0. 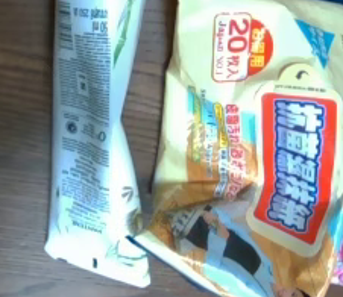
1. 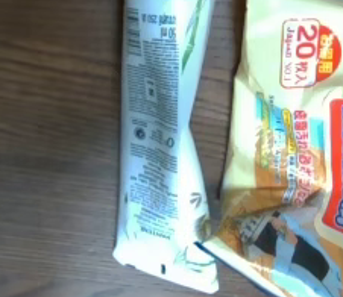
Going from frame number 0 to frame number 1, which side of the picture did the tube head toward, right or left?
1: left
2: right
2
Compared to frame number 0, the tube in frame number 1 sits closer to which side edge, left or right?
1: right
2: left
1
